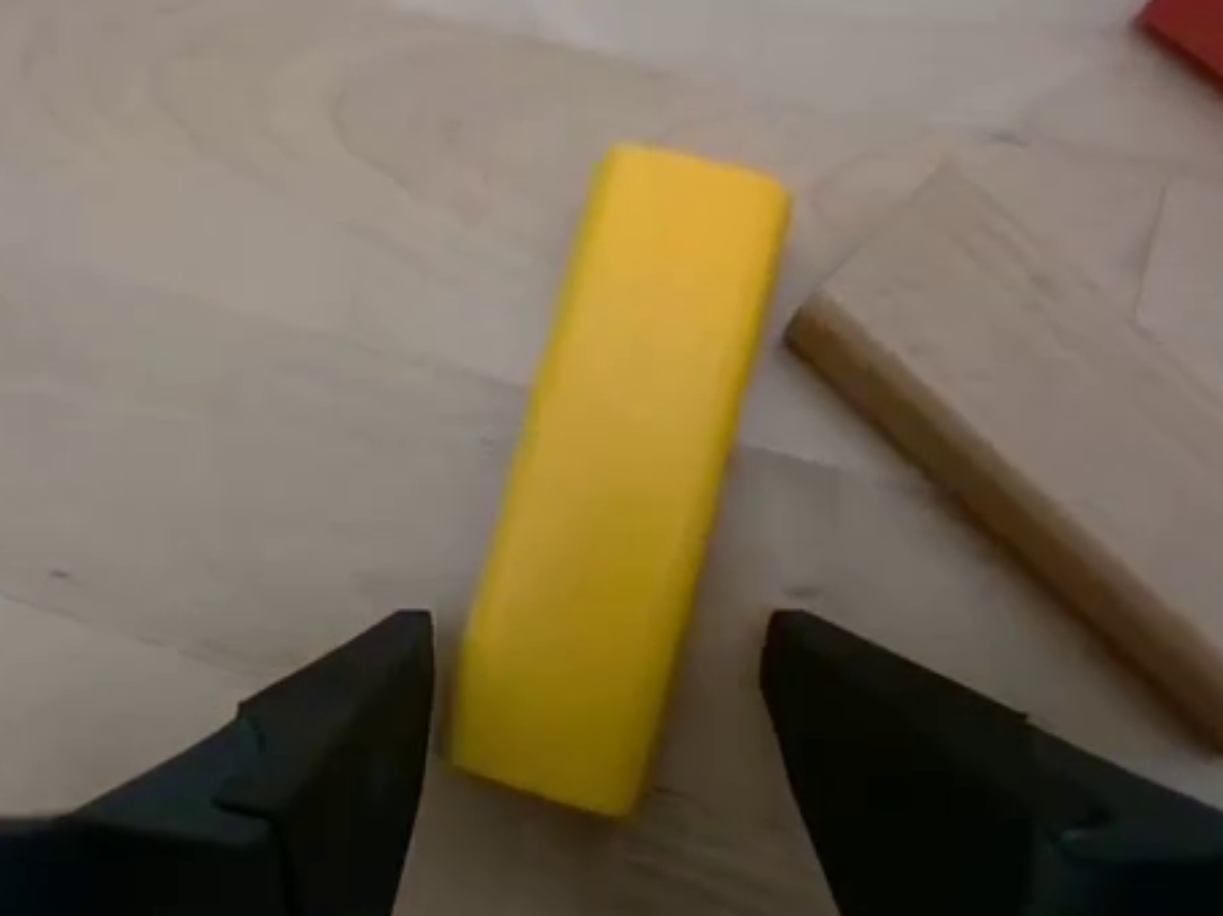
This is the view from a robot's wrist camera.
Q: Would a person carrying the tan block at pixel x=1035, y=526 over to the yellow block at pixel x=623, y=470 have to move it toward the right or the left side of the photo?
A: left
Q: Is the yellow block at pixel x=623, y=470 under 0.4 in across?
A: No.
